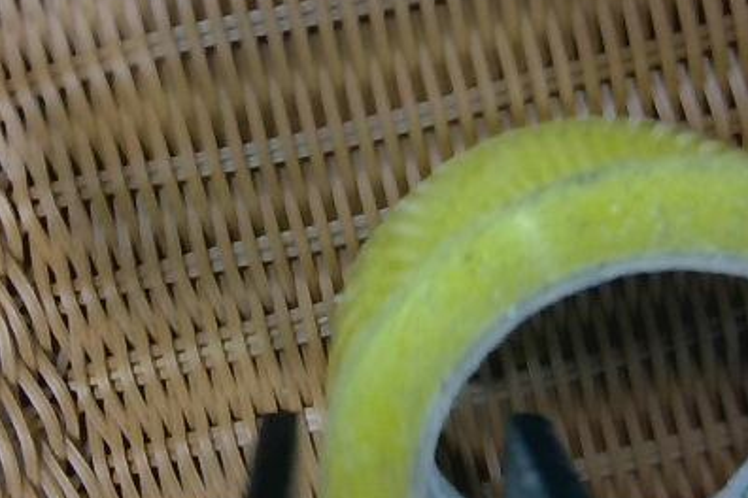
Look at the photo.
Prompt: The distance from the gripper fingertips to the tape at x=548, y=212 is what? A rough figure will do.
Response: 6 centimeters.

